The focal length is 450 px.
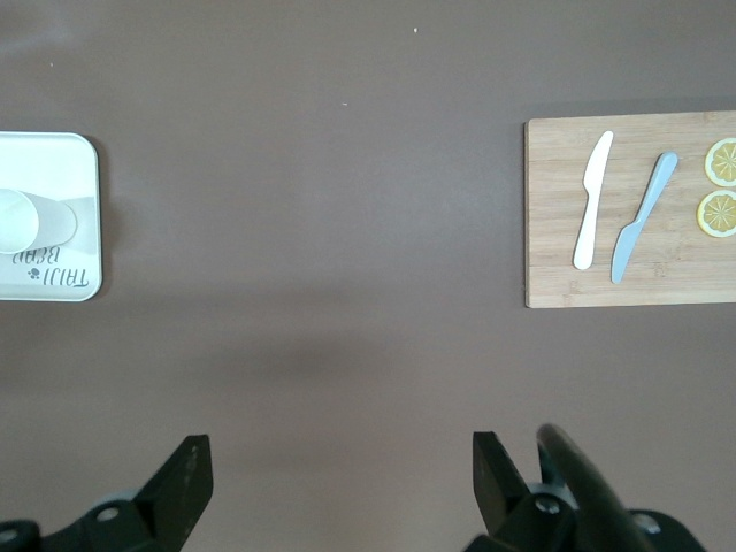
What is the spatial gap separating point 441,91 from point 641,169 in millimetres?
271

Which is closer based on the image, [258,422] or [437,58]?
[437,58]

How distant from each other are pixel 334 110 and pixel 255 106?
0.331 feet

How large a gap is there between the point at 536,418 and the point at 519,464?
6.9 cm

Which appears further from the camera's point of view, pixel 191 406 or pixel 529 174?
pixel 191 406

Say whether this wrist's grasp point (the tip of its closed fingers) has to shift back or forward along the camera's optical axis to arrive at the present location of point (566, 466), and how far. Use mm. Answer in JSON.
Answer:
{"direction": "back", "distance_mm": 59}

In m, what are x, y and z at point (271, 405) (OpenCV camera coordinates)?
(-0.135, 0.175, 0.608)

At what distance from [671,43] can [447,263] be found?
389mm

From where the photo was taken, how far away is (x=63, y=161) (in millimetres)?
577

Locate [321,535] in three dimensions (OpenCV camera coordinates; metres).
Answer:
(-0.070, 0.365, 0.626)

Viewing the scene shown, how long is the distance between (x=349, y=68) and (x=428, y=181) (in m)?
0.174

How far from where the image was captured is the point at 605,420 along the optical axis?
60.1cm

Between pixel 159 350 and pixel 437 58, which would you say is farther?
pixel 159 350

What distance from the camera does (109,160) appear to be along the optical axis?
1.903 feet

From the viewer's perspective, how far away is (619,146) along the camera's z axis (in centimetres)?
55.3

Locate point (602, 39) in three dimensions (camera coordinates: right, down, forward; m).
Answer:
(0.290, -0.298, 0.552)

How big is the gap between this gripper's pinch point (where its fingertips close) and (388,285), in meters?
0.429

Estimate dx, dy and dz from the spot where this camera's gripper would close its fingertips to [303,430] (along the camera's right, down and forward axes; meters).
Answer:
(-0.082, 0.150, 0.447)

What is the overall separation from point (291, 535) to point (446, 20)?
72.3 cm

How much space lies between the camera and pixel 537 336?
23.28 inches

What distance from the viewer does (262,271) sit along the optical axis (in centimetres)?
59.0

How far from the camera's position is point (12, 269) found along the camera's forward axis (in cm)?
59.5

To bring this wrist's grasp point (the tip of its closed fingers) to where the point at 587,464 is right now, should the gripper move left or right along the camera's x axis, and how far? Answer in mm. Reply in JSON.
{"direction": "right", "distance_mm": 62}

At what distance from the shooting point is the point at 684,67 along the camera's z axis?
0.552 metres

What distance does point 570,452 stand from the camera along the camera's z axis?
0.107m
